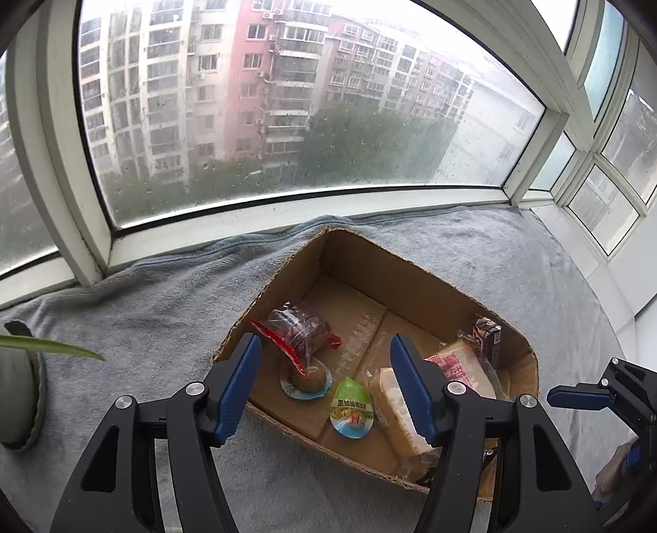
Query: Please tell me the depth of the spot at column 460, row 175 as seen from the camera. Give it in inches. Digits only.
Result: 17.9
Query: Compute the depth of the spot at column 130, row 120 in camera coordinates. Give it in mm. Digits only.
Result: 153
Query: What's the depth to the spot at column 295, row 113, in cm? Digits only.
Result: 23.6
